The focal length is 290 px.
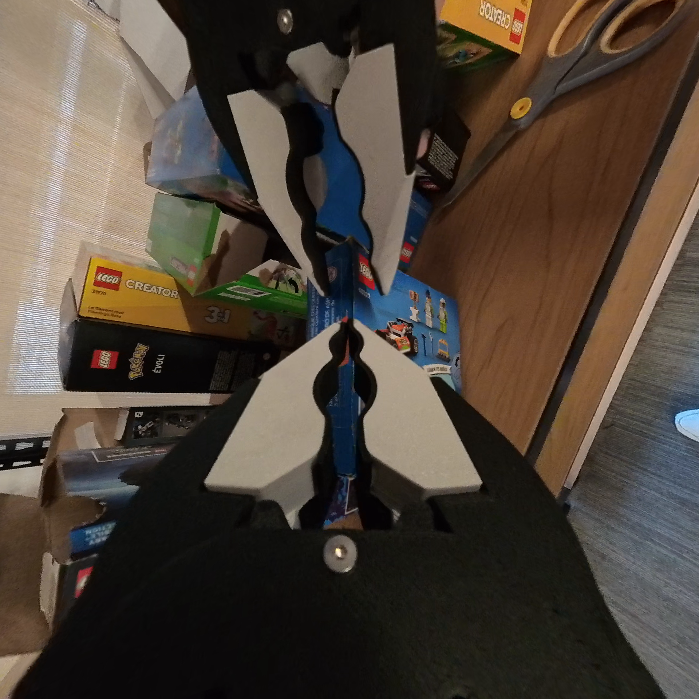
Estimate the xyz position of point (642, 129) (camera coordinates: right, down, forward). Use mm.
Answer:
(212, -160, 212)

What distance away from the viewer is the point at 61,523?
9.37 inches

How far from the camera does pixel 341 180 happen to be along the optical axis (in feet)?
0.796

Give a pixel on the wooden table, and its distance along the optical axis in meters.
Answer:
(529, 264), 0.254 meters

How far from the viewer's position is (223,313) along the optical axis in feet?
1.270

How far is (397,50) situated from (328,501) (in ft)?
0.797

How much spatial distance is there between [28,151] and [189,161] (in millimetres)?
419

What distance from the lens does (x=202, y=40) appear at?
0.375ft

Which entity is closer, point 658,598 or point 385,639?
point 385,639

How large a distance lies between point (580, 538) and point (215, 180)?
155.2 cm

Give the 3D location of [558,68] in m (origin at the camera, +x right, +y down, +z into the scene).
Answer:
(0.174, -0.233, 0.244)

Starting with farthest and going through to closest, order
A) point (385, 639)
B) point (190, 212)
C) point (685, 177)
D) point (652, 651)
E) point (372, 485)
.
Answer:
point (652, 651)
point (685, 177)
point (190, 212)
point (372, 485)
point (385, 639)

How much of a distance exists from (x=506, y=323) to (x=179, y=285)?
351 millimetres

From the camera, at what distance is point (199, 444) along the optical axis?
7.4 centimetres

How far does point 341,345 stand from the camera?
12.5 cm

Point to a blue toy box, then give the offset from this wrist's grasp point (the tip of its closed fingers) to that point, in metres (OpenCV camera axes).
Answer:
(408, 314), offset (0.045, -0.012, 0.069)

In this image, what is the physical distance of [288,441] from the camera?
0.075 m

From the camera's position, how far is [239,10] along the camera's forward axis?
10.4cm

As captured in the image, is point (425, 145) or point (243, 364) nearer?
point (425, 145)
